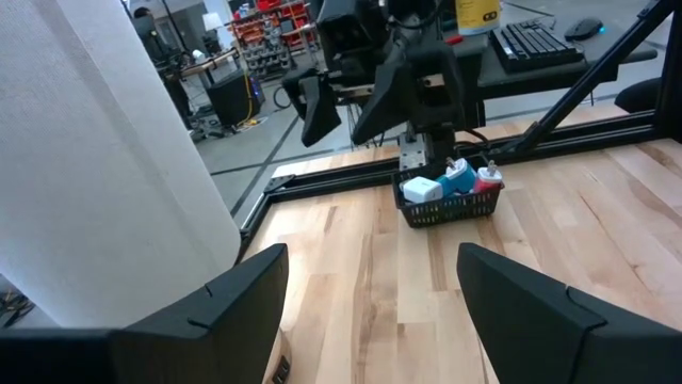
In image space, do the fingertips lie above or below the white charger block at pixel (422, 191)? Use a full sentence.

The fingertips appear below the white charger block at pixel (422, 191) in the picture.

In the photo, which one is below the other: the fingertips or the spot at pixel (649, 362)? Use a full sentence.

In the photo, the spot at pixel (649, 362) is below the fingertips.

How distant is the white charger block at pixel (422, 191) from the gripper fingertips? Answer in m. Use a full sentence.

From the fingertips, the distance to the white charger block at pixel (422, 191) comes to 0.409 m.

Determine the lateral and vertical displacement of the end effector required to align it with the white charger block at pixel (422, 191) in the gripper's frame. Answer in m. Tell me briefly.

Move 0.103 m right and 0.112 m down.

